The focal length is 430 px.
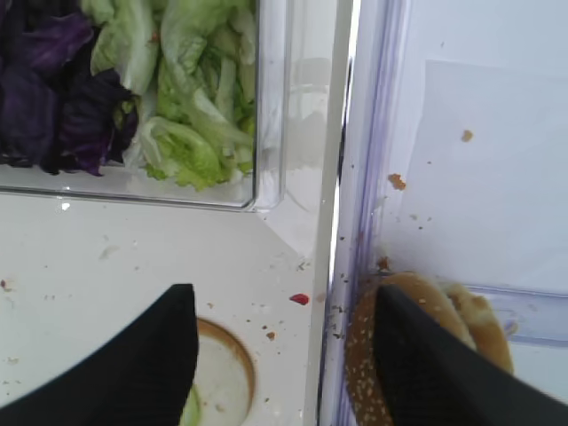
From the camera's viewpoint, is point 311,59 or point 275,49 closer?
point 275,49

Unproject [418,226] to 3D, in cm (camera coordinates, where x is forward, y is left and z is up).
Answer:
(25.5, -7.8, -1.6)

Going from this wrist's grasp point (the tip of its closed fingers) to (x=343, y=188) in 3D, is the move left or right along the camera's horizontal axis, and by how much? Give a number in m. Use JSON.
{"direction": "right", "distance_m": 0.034}

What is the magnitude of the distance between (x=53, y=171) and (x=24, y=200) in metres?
0.06

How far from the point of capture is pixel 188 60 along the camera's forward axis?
0.21 meters

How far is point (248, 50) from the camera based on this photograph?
20.8cm

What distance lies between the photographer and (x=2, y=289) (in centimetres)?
30.2

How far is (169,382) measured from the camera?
73 mm

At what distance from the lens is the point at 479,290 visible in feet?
0.86

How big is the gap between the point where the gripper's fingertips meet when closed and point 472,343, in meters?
0.10

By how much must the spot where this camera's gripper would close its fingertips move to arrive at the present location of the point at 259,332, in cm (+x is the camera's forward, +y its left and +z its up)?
(16.7, 1.7, -5.5)

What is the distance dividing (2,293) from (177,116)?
188mm

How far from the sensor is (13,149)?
0.24 meters

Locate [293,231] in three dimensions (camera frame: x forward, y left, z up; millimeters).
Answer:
(265, -4, -19)

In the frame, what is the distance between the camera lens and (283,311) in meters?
0.28

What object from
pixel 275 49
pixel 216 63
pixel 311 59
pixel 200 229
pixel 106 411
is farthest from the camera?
pixel 200 229

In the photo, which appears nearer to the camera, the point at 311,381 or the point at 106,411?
the point at 106,411

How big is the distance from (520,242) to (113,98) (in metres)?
0.24

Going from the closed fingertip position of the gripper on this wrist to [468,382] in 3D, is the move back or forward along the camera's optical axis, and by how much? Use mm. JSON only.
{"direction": "back", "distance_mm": 48}

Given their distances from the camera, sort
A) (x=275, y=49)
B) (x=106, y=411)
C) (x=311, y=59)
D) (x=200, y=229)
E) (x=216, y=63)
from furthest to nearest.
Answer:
(x=200, y=229) → (x=311, y=59) → (x=216, y=63) → (x=275, y=49) → (x=106, y=411)

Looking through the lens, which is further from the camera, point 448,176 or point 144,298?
point 144,298

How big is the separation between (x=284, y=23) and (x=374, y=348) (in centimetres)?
14.8

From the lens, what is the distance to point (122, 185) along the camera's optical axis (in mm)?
270

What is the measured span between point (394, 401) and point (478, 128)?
0.641 ft

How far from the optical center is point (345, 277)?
0.27 m

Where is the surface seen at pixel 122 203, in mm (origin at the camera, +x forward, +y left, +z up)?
(273, 103, -3)

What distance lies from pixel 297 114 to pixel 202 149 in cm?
5.8
